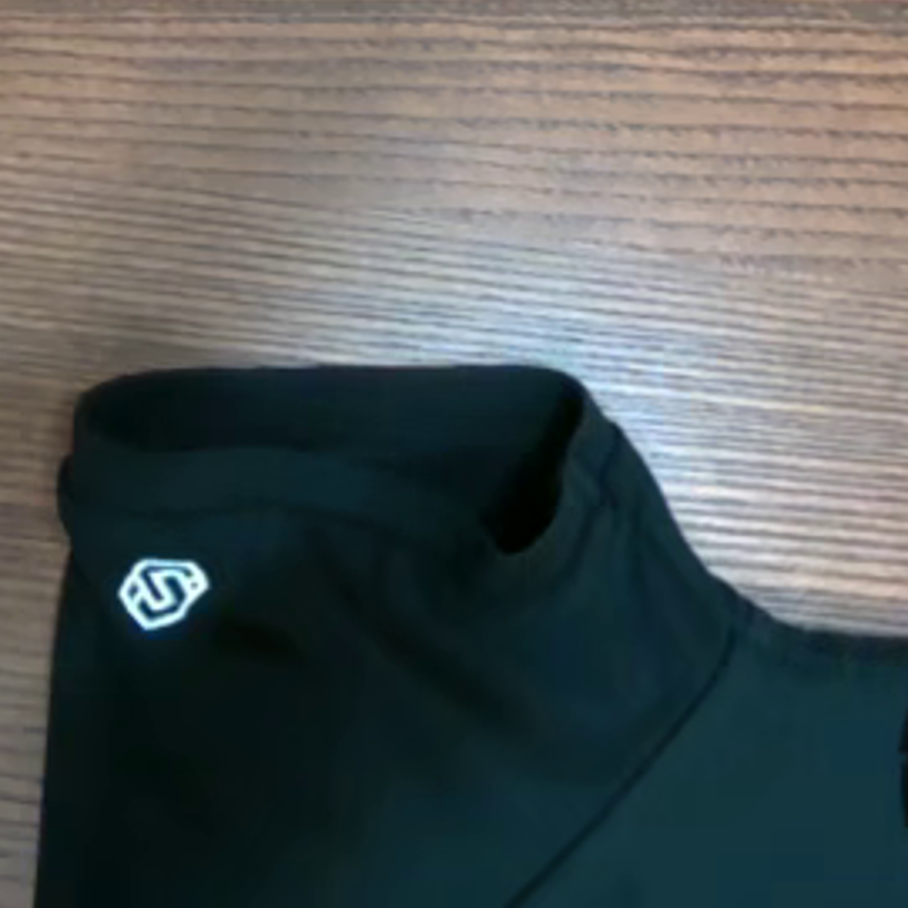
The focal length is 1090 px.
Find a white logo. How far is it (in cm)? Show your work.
Position in the image: (162, 588)
Edge pixels: (118, 594), (202, 594)
Apparent span = 202 - 118 = 84 px
Real span ≈ 1.9 cm
Distance from the camera = focal length × real span / apparent span = 1090 × 1.9 / 84 = 24.7 cm
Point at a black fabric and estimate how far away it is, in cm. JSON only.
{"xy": [467, 708], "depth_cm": 25.1}
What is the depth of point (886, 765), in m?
0.264
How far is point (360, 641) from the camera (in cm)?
25.0
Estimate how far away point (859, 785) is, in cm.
26.3
